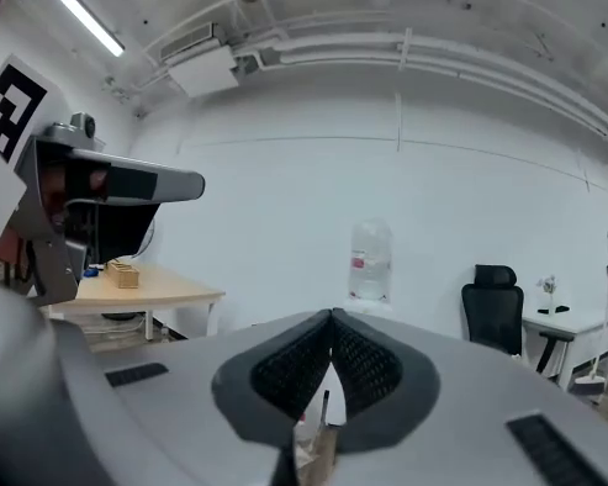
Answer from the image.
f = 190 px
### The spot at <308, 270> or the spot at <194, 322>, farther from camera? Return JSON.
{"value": "spot at <194, 322>"}

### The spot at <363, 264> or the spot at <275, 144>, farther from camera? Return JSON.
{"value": "spot at <275, 144>"}

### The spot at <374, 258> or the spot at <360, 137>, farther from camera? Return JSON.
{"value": "spot at <360, 137>"}

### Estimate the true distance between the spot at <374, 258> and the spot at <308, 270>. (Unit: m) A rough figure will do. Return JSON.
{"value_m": 0.5}

